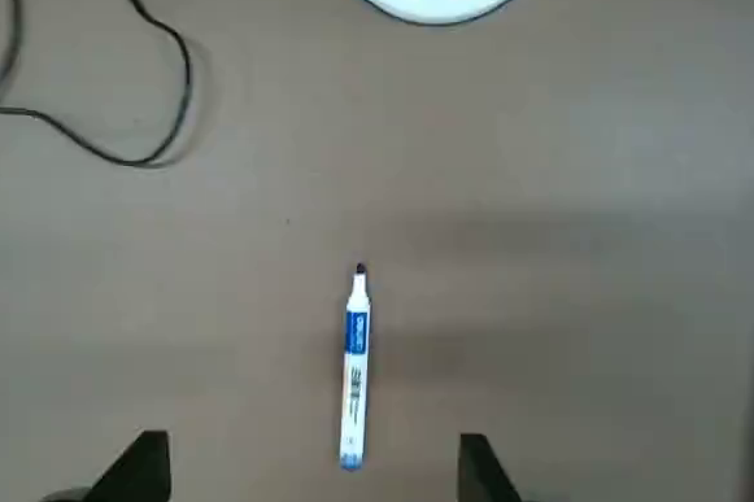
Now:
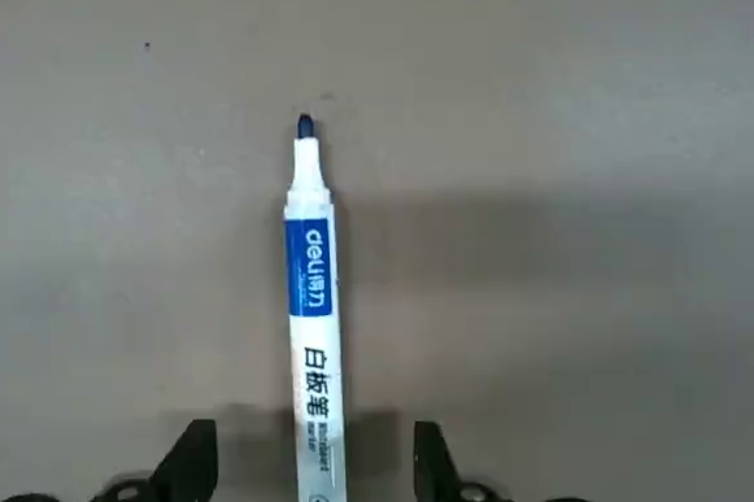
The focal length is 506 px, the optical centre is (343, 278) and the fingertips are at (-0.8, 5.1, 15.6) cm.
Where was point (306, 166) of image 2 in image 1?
[359, 287]
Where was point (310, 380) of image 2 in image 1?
[352, 383]
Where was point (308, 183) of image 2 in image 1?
[359, 294]
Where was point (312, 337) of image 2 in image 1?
[355, 363]
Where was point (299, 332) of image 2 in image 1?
[349, 360]
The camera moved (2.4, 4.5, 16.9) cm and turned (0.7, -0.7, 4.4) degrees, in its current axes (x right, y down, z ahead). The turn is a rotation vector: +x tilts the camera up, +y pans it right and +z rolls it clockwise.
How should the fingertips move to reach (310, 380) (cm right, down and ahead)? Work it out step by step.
Same point in image 1: (352, 383)
Lens distortion: small
Corrected for the turn = (352, 383) rotated by (-0.7, 0.7, -4.4) degrees = (367, 388)
Parallax in x = 367 − 310 = 57 px
Pixels from centre = 367 − 343 = 24 px
Depth = (focal length × move right − pixels from centre × move ahead) ÷ parallax = (506 × 2.4 − 24 × 16.9) ÷ 57 = (1214.4 − 405.6) ÷ 57 = 808.8 ÷ 57 = 14.2 cm
Right of the camera = (x − centre x) × depth ÷ focal length = (310 − 343) × 14.2 ÷ 506 = -0.9 cm
Down from the camera = (y − centre y) × depth ÷ focal length = (380 − 278) × 14.2 ÷ 506 = 2.9 cm
From the fingertips = (right, down, depth) − fingertips = (-0.9, 2.9, 14.2) − (-0.8, 5.1, 15.6) = (-0.1, -2.2, -1.4) cm
Between the fingers? no
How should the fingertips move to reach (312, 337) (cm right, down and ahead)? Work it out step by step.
Same point in image 1: (355, 363)
Lens distortion: small
Corrected for the turn = (355, 363) rotated by (-0.7, 0.7, -4.4) degrees = (368, 368)
Parallax in x = 368 − 312 = 56 px
Pixels from centre = 368 − 343 = 25 px
Depth = (focal length × move right − pixels from centre × move ahead) ÷ parallax = (506 × 2.4 − 25 × 16.9) ÷ 56 = (1214.4 − 422.5) ÷ 56 = 791.9 ÷ 56 = 14.1 cm
Right of the camera = (x − centre x) × depth ÷ focal length = (312 − 343) × 14.1 ÷ 506 = -0.9 cm
Down from the camera = (y − centre y) × depth ÷ focal length = (337 − 278) × 14.1 ÷ 506 = 1.6 cm
From the fingertips = (right, down, depth) − fingertips = (-0.9, 1.6, 14.1) − (-0.8, 5.1, 15.6) = (-0.1, -3.5, -1.5) cm
Between the fingers? no
